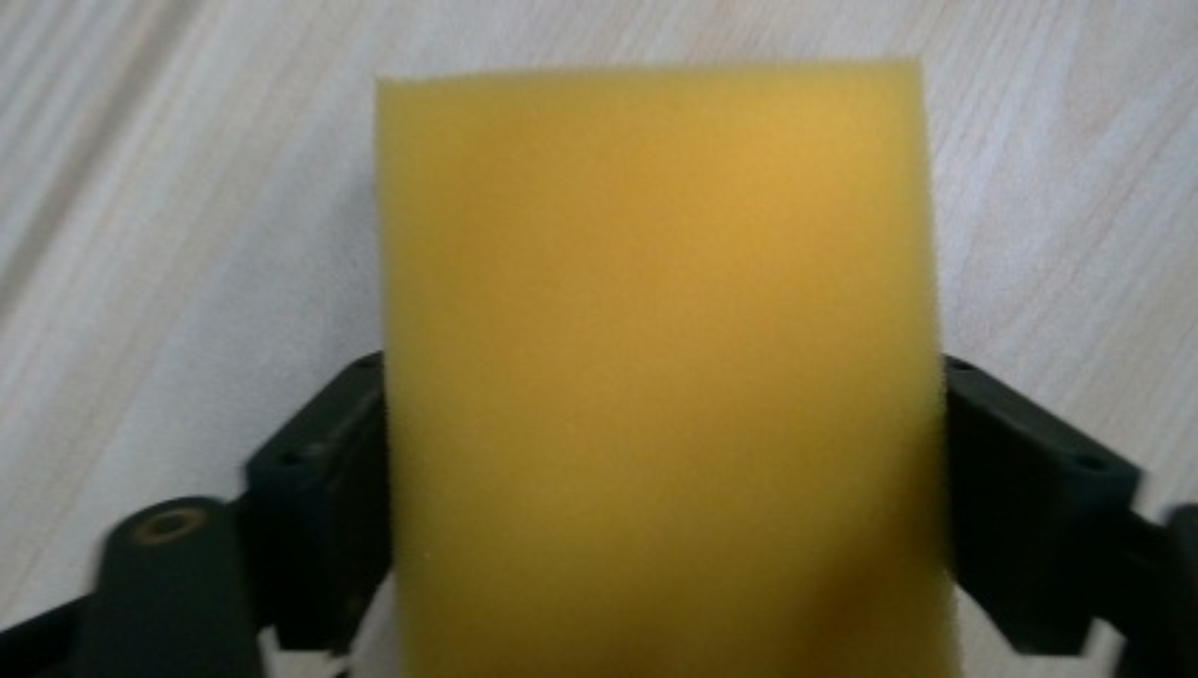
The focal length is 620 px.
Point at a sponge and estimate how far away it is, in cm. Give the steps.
Location: (656, 368)
Edges: (389, 388), (942, 367)
Size in the image = sqrt((942 - 389)^2 + (388 - 367)^2) = 553 px
Physical size: about 6.9 cm
Depth = focal length * physical size / size in the image = 620 * 6.9 / 553 = 7.7 cm
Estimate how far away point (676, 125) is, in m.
0.070
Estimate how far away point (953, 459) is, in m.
0.079
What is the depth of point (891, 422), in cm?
7.3
